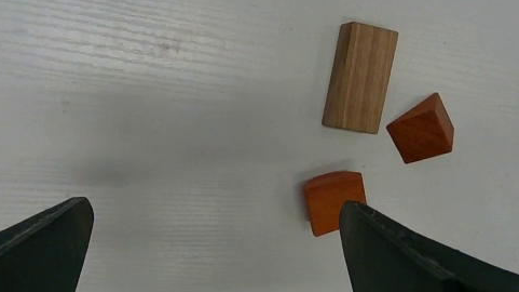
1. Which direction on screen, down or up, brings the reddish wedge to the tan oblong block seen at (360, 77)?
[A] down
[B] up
B
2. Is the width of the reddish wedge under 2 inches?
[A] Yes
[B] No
A
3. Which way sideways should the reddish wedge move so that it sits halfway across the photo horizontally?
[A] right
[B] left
B
